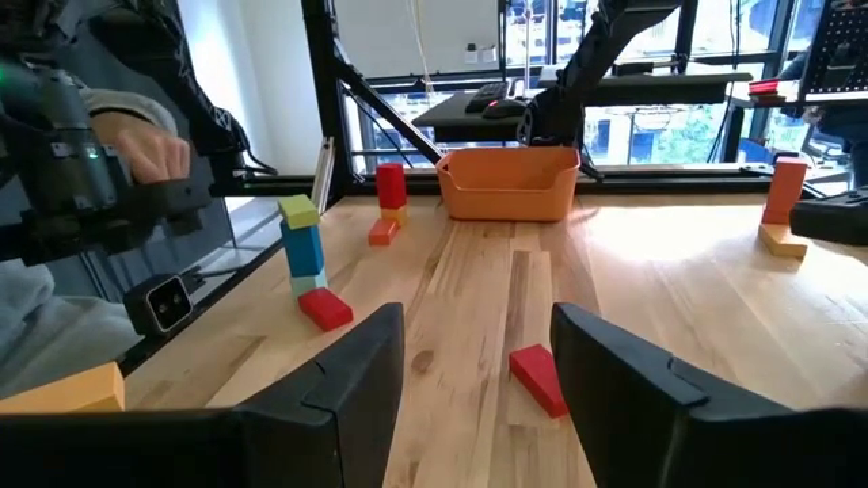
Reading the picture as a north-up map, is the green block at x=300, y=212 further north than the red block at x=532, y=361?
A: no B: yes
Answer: B
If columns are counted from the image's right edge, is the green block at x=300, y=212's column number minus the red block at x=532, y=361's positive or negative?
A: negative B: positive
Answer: B
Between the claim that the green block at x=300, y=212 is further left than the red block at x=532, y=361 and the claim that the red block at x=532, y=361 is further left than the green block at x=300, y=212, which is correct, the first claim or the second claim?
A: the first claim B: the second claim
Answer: A
